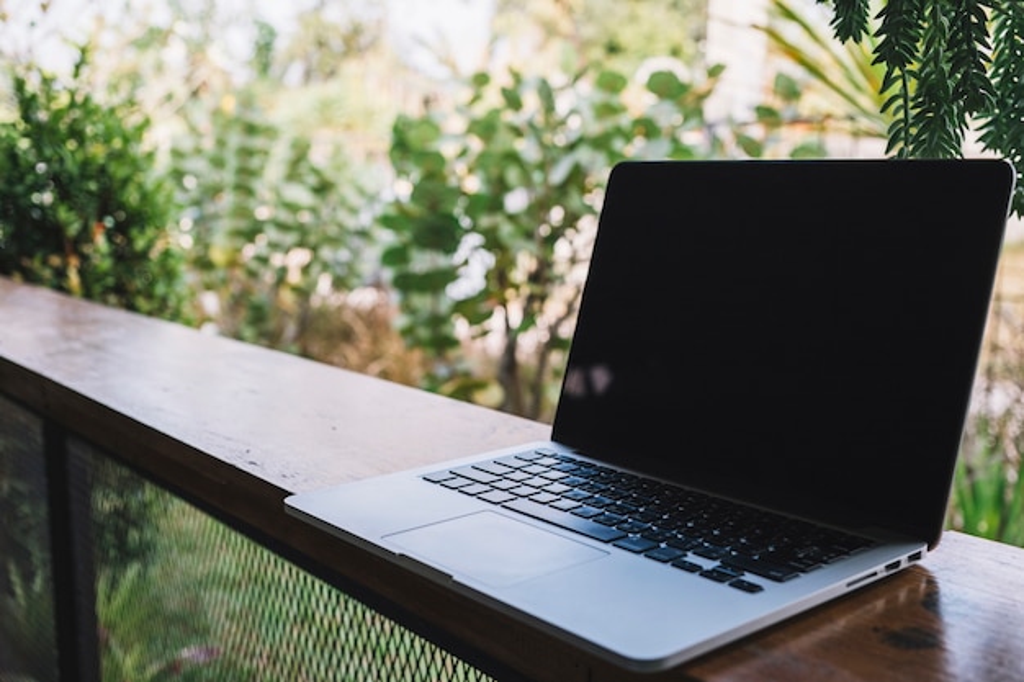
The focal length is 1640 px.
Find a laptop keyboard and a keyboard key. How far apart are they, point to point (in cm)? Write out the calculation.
Laptop keyboard: pixel (653, 517), depth ≈ 95.1 cm
Keyboard key: pixel (566, 520), depth ≈ 94.6 cm
Offset across the image ≈ 5.1 cm
Depth offset = 95.1 - 94.6 = 0.5 cm
Distance = sqrt(offset across the image^2 + depth offset^2) = sqrt(5.1^2 + 0.5^2) = 5.1 cm
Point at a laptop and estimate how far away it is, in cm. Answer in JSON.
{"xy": [723, 411], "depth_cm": 101.9}
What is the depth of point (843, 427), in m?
0.954
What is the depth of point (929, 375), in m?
0.924
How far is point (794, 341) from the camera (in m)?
0.993
